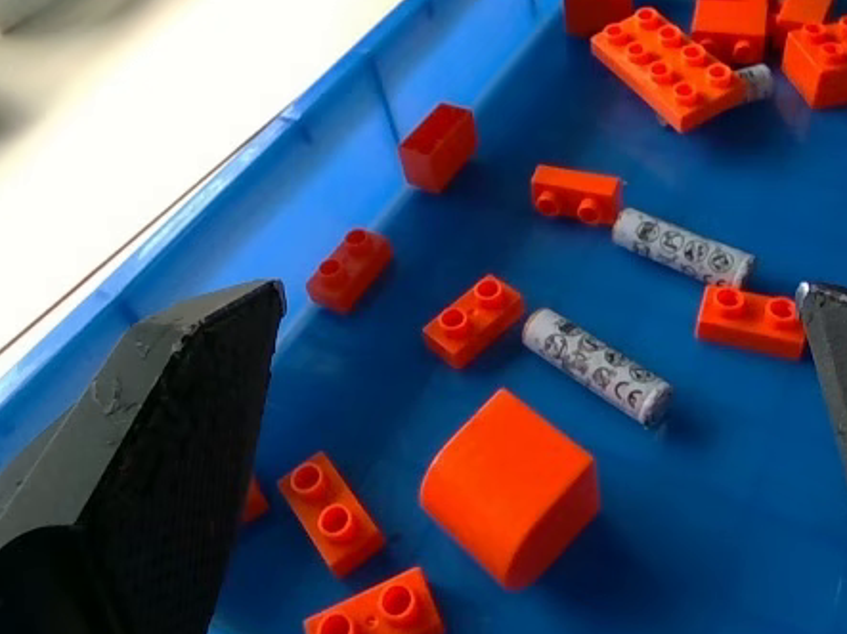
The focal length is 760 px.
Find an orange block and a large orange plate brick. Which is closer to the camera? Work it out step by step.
Orange block: at (327, 508), depth ≈ 19.4 cm
Large orange plate brick: at (509, 486), depth ≈ 17.3 cm
Compare the depths: 17.3 < 19.4
Answer: large orange plate brick
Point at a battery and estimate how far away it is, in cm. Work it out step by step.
Position in the image: (553, 337)
Opposite edges: (527, 319), (664, 410)
Size in pixels = √((664 - 527)² + (410 - 319)²) = 164 px
Actual size ≈ 4.8 cm
Distance = focal length × actual size / size in pixels = 760 × 4.8 / 164 = 22.2 cm
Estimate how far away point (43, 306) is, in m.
0.272
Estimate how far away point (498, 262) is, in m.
0.261
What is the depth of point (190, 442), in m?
0.070
